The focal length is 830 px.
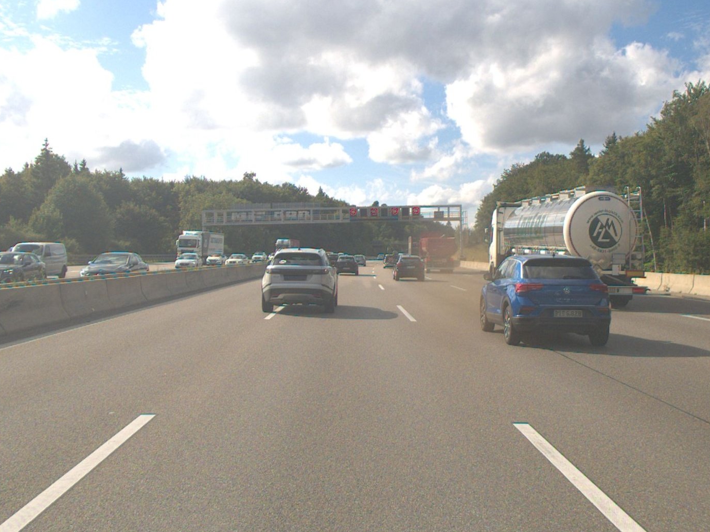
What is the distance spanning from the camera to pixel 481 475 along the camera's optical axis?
5.73 metres

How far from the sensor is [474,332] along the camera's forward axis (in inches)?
655

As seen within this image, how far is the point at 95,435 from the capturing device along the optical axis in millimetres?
6979

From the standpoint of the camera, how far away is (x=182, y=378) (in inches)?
402

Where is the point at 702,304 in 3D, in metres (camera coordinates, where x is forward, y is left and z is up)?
(26.52, -11.14, -1.18)

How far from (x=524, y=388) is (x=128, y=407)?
14.5 ft

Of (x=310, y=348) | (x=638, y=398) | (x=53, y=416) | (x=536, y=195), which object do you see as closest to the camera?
(x=53, y=416)

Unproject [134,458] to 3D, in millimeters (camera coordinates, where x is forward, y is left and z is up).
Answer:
(6253, 1649, -1370)

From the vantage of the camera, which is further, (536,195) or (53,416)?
(536,195)

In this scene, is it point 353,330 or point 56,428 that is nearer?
point 56,428

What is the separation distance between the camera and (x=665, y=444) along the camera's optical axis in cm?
682

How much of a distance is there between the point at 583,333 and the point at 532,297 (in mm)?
948

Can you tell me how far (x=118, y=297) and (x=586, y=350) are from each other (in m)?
13.9

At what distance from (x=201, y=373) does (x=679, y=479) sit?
644 cm

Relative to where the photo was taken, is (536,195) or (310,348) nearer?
(310,348)

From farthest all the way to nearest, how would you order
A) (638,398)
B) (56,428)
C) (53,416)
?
(638,398), (53,416), (56,428)

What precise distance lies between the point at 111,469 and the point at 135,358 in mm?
6438

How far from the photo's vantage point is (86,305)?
783 inches

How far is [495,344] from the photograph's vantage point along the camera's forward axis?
47.9ft

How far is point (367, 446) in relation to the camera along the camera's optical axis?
664cm

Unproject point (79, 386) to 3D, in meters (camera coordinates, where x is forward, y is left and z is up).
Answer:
(9.57, 3.15, -1.32)

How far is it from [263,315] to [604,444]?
1443 centimetres

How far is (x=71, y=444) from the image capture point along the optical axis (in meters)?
6.75
